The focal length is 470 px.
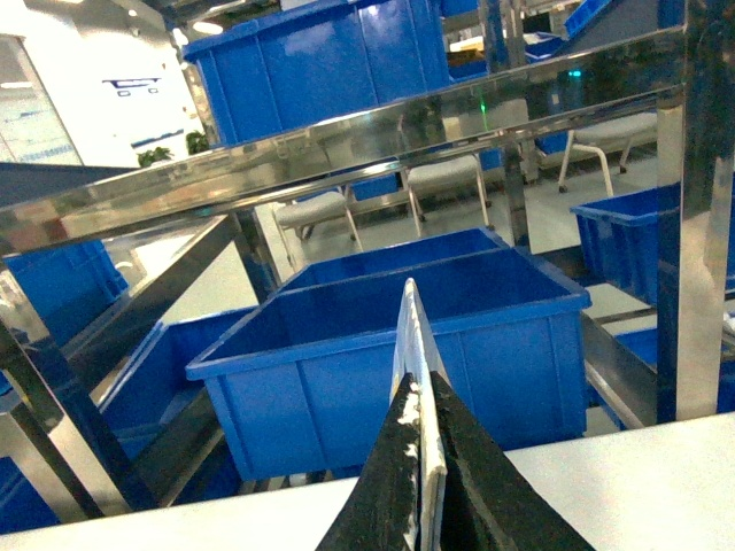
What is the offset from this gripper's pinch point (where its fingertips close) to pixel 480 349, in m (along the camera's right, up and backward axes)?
(0.104, -0.049, -0.415)

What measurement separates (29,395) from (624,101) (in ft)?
2.031

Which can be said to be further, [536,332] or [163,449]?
[163,449]

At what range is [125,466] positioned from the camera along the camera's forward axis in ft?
1.820

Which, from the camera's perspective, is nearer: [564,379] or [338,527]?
[338,527]

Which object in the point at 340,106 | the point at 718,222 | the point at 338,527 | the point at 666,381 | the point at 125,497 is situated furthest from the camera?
the point at 340,106

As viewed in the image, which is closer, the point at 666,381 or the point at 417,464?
the point at 417,464

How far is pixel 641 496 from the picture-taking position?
1.290 ft

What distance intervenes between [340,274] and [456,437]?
3.653ft

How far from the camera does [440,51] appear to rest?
1.995 ft

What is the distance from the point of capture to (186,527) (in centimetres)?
48.5

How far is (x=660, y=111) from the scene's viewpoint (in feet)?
1.178

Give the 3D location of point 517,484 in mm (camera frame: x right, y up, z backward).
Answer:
(20, -30, -68)

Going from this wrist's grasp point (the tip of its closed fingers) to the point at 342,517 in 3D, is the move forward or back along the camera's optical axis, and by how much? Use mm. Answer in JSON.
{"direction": "back", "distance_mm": 37}

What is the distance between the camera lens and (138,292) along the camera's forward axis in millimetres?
779

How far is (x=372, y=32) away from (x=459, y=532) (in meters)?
0.641

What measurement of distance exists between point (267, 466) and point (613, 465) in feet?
1.309

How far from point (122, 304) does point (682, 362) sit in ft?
2.498

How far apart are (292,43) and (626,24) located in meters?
0.398

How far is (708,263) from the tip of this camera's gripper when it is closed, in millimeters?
389

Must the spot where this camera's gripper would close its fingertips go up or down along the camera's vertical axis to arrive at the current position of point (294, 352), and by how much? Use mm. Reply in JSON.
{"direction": "down", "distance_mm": 55}

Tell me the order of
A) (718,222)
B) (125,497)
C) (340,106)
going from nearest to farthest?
(718,222) < (125,497) < (340,106)

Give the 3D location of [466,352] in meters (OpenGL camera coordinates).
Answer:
(0.098, -0.076, -0.518)

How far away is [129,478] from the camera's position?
1.828 ft

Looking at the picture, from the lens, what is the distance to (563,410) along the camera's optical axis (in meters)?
0.528

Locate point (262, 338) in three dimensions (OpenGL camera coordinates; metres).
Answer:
(-0.194, -0.089, -0.776)

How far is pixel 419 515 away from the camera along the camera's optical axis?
0.071 metres
